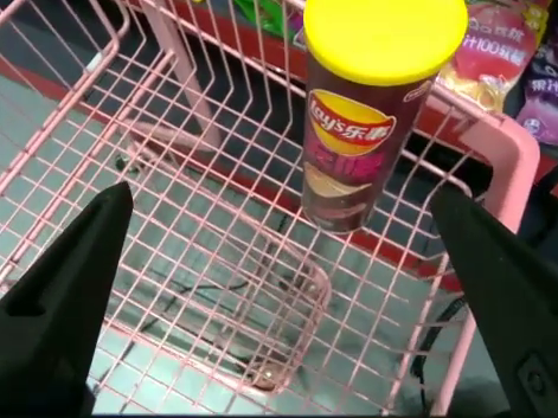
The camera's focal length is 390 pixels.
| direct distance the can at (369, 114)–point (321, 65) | 3 cm |
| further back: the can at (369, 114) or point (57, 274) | the can at (369, 114) |
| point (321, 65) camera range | 16 cm |
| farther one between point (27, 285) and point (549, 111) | point (549, 111) |
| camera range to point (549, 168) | 49 cm |
